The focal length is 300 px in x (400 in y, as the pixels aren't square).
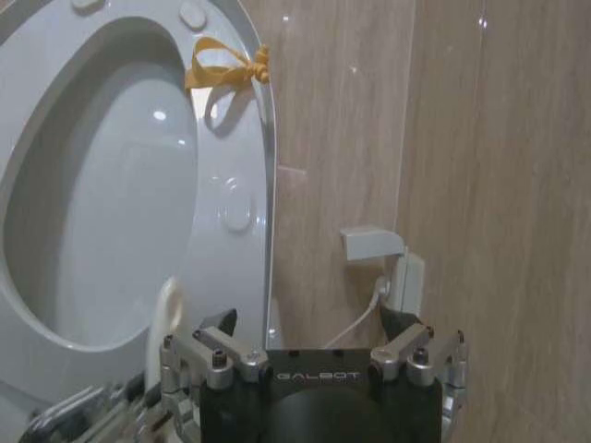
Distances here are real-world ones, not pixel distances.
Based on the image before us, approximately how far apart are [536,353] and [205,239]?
376 millimetres

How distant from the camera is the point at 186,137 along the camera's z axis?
1.264 ft

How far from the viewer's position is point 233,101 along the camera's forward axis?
0.345 metres

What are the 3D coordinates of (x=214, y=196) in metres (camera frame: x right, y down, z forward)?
(-0.088, -0.024, 0.316)

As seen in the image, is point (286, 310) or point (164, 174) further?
point (286, 310)

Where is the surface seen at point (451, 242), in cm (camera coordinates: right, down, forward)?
(25.1, 2.0, 48.7)

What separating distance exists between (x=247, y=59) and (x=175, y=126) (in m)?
0.114

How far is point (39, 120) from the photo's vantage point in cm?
32.7

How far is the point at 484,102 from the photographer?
1.434ft

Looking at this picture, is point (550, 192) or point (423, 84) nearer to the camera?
point (550, 192)

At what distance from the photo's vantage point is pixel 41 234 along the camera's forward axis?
0.328m

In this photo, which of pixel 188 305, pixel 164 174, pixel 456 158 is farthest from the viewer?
pixel 456 158

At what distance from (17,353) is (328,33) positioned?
0.676 metres

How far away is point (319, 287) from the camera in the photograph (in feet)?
2.202

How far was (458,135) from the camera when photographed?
490 millimetres

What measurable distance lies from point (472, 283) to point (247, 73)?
14.77 inches

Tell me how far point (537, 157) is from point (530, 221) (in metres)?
0.057

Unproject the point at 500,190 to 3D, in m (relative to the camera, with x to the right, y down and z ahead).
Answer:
(0.269, -0.035, 0.393)

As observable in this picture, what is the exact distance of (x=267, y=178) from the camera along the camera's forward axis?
13.11 inches

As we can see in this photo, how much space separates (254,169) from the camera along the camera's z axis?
1.077ft

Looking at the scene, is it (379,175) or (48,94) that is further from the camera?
(379,175)

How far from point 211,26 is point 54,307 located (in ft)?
0.988

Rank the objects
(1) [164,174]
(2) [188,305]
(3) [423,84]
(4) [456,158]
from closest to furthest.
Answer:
(2) [188,305] → (1) [164,174] → (4) [456,158] → (3) [423,84]
